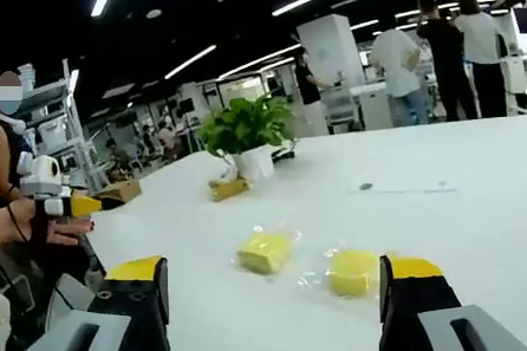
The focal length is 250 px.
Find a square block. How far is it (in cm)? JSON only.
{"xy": [266, 251], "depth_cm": 43.9}
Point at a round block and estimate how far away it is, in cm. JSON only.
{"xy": [352, 272], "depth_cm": 32.3}
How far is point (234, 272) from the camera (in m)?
0.458
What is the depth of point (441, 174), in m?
0.557
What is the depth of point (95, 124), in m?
4.860
